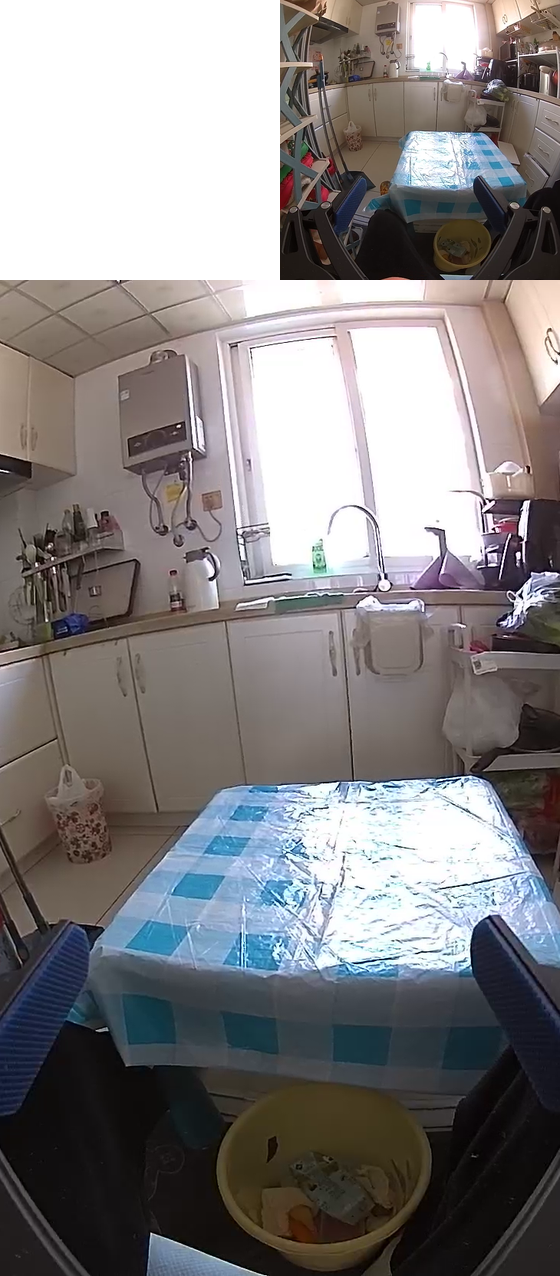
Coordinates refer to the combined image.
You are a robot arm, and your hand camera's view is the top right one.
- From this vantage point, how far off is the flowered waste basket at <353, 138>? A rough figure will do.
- 137cm
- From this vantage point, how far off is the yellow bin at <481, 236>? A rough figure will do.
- 40cm
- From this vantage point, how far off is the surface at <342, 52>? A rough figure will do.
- 151cm
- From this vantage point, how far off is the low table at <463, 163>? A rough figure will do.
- 52cm
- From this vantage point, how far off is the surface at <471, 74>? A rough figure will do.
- 170cm
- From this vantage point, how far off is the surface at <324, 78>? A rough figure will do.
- 116cm
